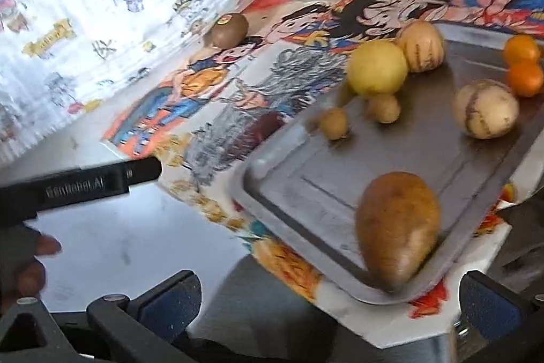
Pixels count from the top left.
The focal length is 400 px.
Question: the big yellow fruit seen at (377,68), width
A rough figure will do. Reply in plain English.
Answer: A gripper closing on the big yellow fruit seen at (377,68) needs an opening of about 6 cm.

